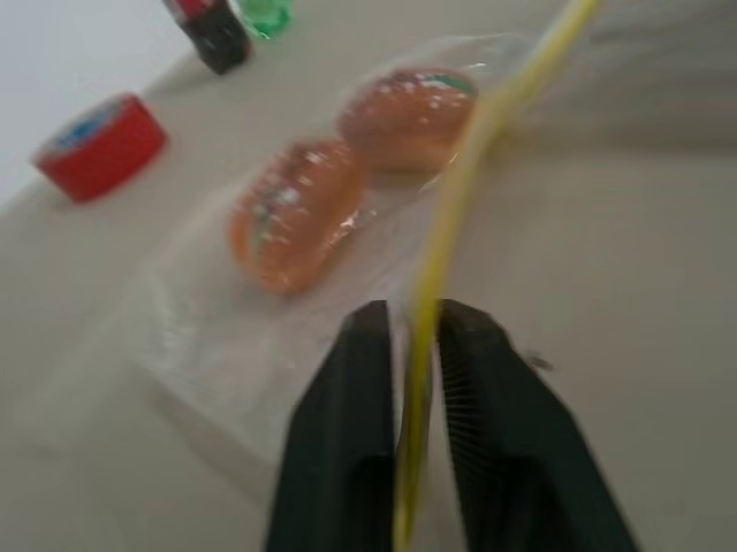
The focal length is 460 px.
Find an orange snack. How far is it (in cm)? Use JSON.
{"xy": [290, 221], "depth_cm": 18.9}
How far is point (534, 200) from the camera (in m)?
0.17
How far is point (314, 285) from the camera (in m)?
0.20
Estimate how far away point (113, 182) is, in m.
0.42
